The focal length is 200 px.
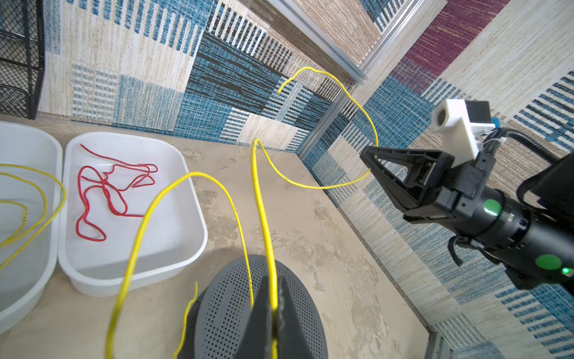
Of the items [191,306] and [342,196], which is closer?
[191,306]

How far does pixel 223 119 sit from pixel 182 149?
0.538 feet

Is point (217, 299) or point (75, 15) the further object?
point (75, 15)

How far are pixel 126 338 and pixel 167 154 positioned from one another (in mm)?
279

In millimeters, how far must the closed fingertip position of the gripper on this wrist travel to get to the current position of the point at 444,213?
193

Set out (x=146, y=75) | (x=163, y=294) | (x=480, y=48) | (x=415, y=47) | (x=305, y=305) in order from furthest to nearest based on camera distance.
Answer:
1. (x=415, y=47)
2. (x=480, y=48)
3. (x=146, y=75)
4. (x=305, y=305)
5. (x=163, y=294)

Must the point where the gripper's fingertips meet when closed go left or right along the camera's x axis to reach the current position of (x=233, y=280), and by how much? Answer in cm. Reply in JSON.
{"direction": "left", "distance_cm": 6.0}

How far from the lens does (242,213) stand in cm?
48.2

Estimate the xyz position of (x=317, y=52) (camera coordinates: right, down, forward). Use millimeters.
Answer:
(131, -352, 623)

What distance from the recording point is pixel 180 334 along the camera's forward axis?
0.270 meters

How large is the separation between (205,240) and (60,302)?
16.6cm

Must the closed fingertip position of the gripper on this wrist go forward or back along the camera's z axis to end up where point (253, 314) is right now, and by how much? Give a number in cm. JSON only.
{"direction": "back", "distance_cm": 2.4}

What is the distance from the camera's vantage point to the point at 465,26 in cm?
56.7

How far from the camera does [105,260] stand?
10.88 inches

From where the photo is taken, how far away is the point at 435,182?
21.5 cm

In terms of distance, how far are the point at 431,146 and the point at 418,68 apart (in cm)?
23.9

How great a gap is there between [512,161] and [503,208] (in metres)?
0.485

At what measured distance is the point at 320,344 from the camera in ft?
0.976

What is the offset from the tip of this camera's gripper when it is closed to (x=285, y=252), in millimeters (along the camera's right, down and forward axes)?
(23, 124, 378)

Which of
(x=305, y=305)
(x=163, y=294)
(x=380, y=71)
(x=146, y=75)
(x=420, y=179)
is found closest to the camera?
(x=420, y=179)

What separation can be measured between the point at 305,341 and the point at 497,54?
2.644ft

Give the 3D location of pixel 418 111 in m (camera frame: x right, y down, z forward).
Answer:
(0.458, -0.185, 0.644)

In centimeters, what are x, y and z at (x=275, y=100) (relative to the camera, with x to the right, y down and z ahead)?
(0.0, -23.0, 67.6)

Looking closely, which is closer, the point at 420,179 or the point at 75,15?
the point at 420,179

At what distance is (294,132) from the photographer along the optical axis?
2.754ft

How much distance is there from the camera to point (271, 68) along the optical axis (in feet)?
1.914

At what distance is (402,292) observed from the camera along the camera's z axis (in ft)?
2.191
